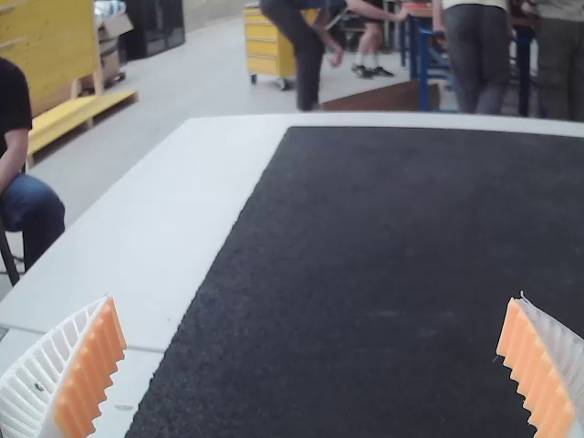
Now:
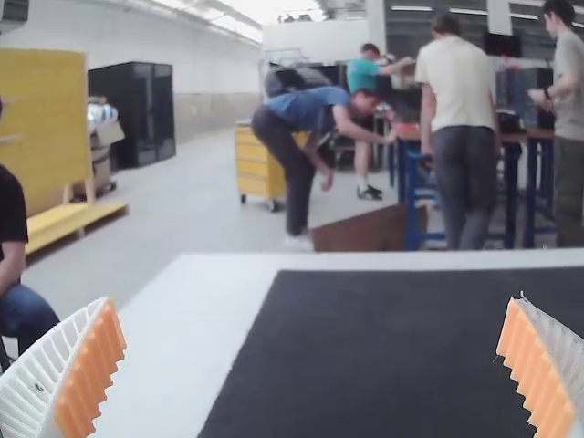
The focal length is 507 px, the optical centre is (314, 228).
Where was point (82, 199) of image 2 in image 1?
[90, 92]
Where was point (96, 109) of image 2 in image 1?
[103, 5]
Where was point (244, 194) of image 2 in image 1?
[254, 74]
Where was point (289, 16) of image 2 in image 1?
out of view
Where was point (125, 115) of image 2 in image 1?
[133, 8]
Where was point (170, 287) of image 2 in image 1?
[175, 149]
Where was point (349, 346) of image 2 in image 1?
[362, 195]
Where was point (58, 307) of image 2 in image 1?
[67, 197]
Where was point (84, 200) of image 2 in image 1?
[92, 92]
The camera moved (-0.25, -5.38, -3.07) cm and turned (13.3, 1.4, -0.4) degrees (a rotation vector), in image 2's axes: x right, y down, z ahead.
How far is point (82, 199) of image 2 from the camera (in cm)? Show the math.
Match in image 1: (90, 92)
Lens distortion: too large to triangulate
Depth by eye ≈ 537.4 cm
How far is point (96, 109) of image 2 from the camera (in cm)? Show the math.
Match in image 1: (103, 5)
Lens distortion: too large to triangulate
Depth by eye ≈ 572.5 cm
